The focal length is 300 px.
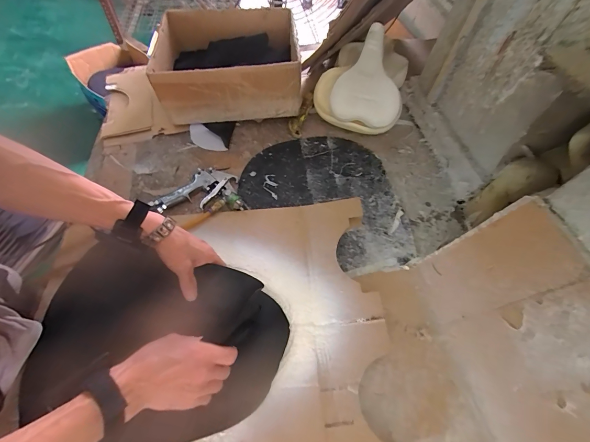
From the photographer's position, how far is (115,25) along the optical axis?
7.120 feet

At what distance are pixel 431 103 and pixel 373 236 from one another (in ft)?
1.307

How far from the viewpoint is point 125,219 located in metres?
0.428

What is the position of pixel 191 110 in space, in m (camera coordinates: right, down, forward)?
(-0.237, -0.253, 0.685)

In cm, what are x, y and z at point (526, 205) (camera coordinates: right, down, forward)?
(31.8, -2.2, 40.1)

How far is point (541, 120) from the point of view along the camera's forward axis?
502 mm

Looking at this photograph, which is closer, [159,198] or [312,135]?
[159,198]

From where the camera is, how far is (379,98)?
2.297ft

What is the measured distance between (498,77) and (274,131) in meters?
0.486

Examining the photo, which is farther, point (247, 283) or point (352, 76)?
point (352, 76)

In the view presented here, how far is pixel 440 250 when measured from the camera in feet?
1.734

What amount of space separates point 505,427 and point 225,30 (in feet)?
3.478

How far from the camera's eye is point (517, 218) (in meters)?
0.417

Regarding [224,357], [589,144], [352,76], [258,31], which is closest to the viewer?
[224,357]

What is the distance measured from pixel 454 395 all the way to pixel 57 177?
2.161 ft

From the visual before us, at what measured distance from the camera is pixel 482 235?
466 millimetres

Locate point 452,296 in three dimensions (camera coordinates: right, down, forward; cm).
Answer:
(27.4, 13.2, 51.5)

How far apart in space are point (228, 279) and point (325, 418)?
25.7 centimetres

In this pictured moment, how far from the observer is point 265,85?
645mm

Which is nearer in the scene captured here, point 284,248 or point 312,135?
point 284,248

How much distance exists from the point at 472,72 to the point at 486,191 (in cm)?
25.2

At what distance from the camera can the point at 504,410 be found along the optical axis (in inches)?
17.56

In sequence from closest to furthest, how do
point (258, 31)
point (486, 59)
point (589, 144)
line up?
point (589, 144) < point (486, 59) < point (258, 31)
